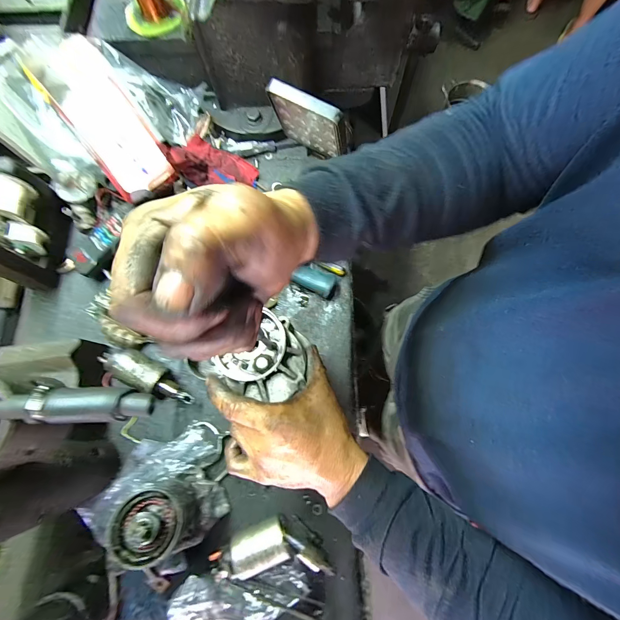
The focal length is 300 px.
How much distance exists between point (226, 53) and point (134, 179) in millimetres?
257

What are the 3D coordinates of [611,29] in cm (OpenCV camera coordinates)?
(16.8, -15.6, 16.8)

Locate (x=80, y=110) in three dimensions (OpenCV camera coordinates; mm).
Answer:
(-356, -309, 469)

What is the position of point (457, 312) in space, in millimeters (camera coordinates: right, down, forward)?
(136, 2, 277)

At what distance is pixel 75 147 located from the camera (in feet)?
1.678

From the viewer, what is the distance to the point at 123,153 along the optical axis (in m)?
0.484

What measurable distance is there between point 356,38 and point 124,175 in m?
0.437

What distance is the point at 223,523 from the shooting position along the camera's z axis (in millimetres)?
452

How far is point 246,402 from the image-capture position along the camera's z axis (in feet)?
0.901

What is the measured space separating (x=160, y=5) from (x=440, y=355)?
673 mm

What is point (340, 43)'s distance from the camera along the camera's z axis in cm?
49.6

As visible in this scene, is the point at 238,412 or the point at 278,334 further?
the point at 278,334

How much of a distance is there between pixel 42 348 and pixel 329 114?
1.657 feet

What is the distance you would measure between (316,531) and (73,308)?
547 millimetres

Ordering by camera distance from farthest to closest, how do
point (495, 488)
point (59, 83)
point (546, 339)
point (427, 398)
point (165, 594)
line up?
1. point (59, 83)
2. point (165, 594)
3. point (427, 398)
4. point (495, 488)
5. point (546, 339)

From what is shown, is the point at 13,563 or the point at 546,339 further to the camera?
the point at 13,563

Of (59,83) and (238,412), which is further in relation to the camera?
(59,83)

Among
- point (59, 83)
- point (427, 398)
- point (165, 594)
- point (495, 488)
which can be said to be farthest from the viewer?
point (59, 83)

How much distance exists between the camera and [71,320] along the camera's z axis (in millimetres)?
526

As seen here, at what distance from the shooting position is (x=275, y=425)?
0.879 ft

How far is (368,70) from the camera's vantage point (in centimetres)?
54.4

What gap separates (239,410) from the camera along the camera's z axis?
0.886ft

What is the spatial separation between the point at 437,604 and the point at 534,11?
272.3 cm
